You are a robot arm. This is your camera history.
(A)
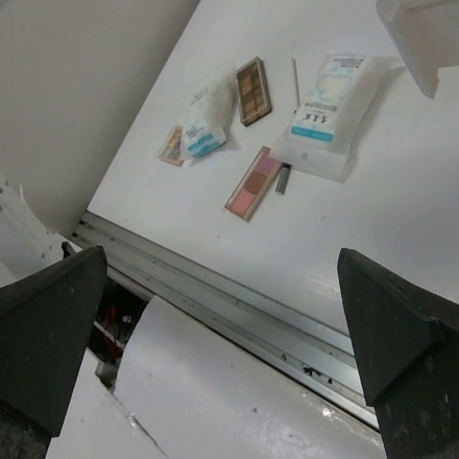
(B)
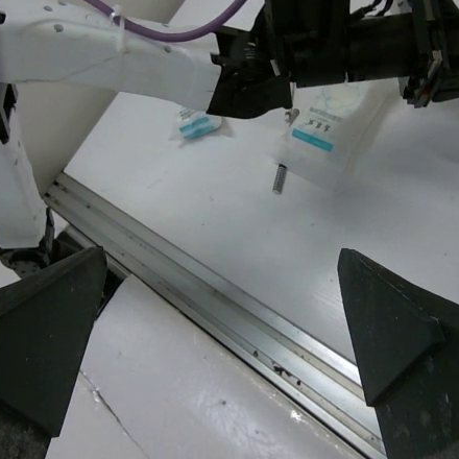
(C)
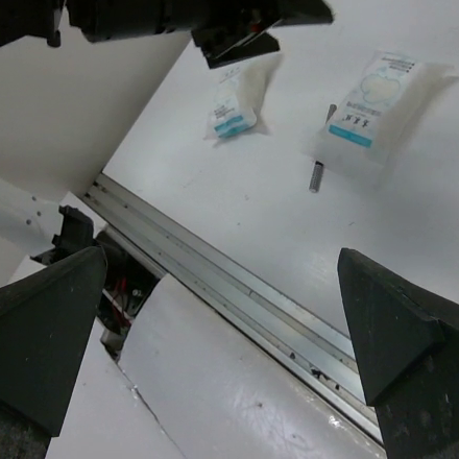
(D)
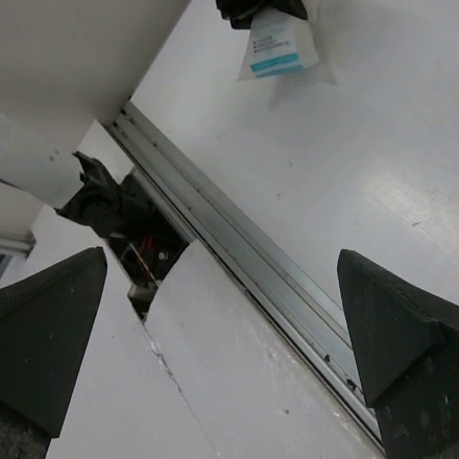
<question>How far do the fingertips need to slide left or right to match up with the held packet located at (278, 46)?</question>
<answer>right 54 millimeters</answer>
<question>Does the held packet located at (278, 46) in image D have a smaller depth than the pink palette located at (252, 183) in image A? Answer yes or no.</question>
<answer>yes</answer>
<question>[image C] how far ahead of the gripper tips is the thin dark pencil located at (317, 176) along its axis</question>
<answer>283 millimeters</answer>
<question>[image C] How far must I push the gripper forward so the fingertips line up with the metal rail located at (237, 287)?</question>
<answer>178 millimeters</answer>
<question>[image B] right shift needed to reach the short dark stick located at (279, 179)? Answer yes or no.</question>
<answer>yes</answer>
